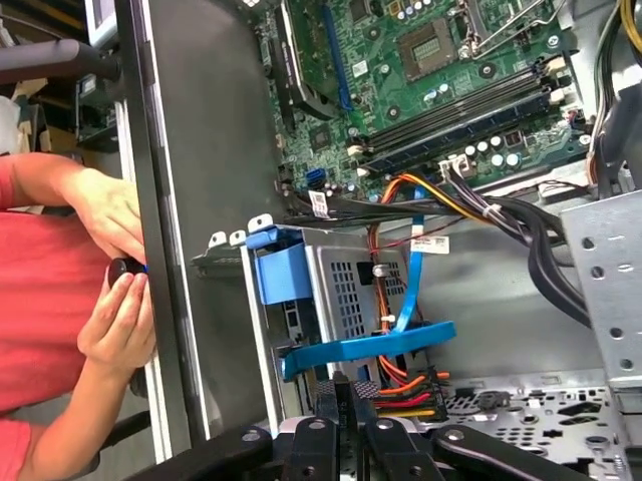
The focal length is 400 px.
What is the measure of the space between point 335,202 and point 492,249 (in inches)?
5.01

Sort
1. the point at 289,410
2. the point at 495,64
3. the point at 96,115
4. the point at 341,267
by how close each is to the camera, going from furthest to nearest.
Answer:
1. the point at 96,115
2. the point at 495,64
3. the point at 341,267
4. the point at 289,410

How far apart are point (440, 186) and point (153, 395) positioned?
1.485 feet

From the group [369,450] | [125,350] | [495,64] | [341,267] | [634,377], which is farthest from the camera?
[125,350]

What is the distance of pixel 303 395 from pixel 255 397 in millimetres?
89

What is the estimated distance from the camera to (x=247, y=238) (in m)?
0.216

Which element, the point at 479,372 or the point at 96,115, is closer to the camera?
the point at 479,372

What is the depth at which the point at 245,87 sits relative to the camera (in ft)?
1.224

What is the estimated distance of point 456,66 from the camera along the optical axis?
11.91 inches

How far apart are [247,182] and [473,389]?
244 millimetres

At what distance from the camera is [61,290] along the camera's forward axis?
0.675m

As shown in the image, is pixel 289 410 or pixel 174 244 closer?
pixel 289 410

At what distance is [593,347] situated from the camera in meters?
0.266

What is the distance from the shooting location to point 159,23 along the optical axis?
0.903 feet

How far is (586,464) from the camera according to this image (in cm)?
16.8

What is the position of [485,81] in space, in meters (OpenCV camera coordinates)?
(0.123, -0.122, 0.292)

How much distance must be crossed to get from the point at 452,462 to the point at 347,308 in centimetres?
13.4

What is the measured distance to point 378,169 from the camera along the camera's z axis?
0.320 metres

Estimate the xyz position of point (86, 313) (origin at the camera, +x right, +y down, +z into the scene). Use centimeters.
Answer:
(-41.6, 12.0, 70.5)

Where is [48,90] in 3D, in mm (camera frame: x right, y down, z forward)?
(-1394, -803, 2023)

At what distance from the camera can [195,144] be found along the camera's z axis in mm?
282

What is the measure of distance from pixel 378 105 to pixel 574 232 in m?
0.236

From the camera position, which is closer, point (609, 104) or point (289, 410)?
point (289, 410)
